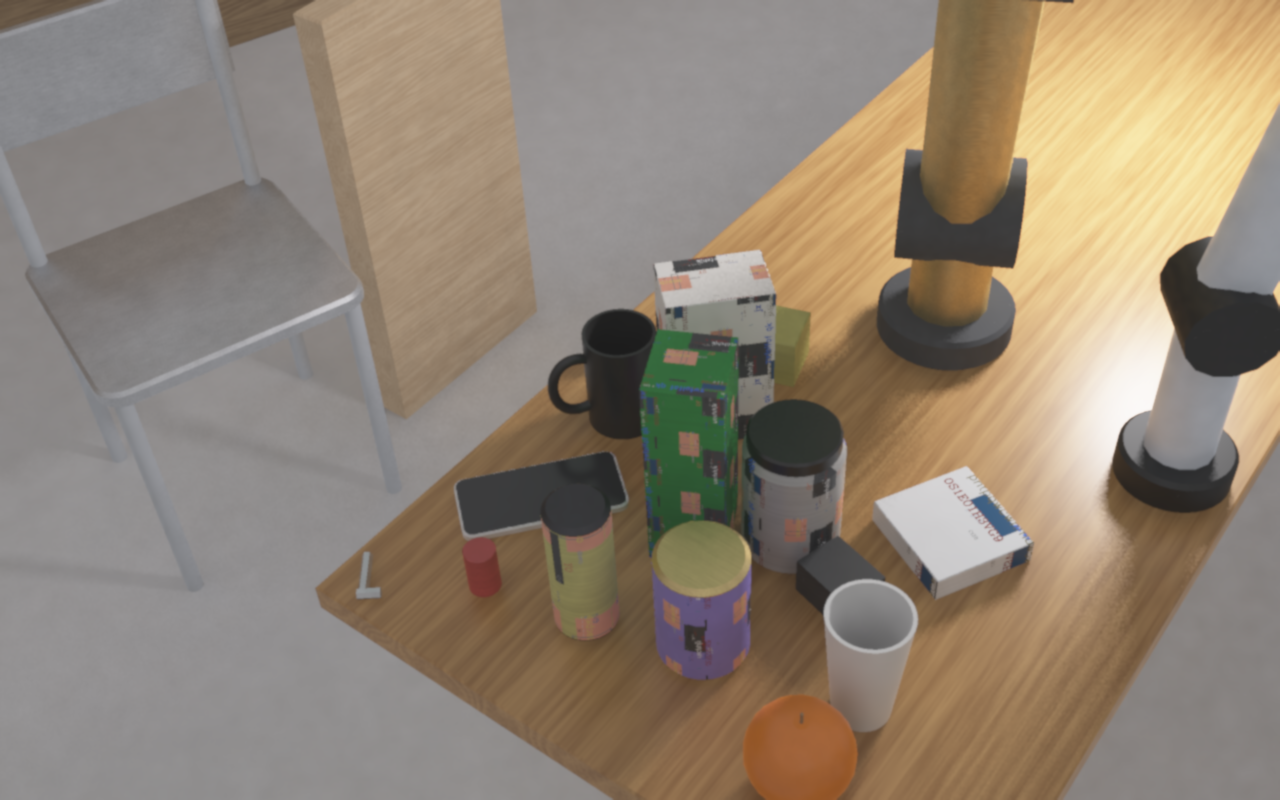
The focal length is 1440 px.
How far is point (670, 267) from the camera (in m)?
1.227
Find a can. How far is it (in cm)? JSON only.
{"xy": [702, 599], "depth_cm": 104.4}
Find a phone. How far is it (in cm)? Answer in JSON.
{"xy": [526, 491], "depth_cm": 126.0}
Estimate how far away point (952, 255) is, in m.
1.290
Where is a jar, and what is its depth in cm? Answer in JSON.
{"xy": [791, 482], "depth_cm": 111.2}
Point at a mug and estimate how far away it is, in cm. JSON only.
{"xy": [610, 372], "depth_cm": 125.8}
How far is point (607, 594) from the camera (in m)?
1.118
